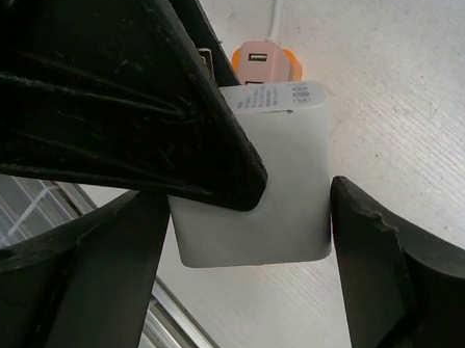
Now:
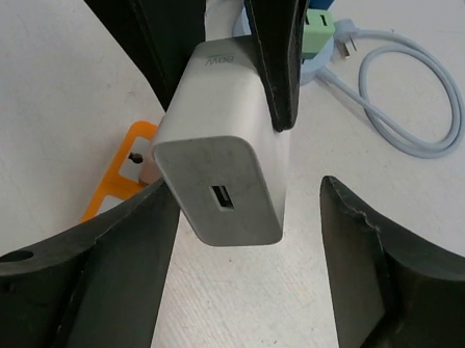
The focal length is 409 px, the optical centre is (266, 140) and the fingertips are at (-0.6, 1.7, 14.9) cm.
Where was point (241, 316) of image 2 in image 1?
[401, 208]
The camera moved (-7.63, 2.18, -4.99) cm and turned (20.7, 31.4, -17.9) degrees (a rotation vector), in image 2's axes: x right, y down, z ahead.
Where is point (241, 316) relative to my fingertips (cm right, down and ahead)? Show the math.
Match in image 1: (401, 208)
Lens distortion: small
With the camera's turn undone = (401, 208) rotated by (-20.7, -31.4, 17.9) degrees = (116, 385)
Disparity in x = 116 - 241 = -125 px
Pixels from centre = 116 - 266 = -150 px
Depth = (focal length × move right - pixels from centre × move ahead) / disparity = (409 × (-7.63) - (-150) × (-4.99)) / (-125) = (-3120.67 - 748.5) / (-125) = -3869.17 / (-125) = 31.0 cm
Right of the camera ≈ -1.9 cm
Down from the camera ≈ 13.5 cm
Offset = (right, down, depth) - fingertips = (-1.9, 13.5, 31.0) - (-0.6, 1.7, 14.9) = (-1.3, 11.8, 16.1) cm
Is that point where the fingertips would close? no
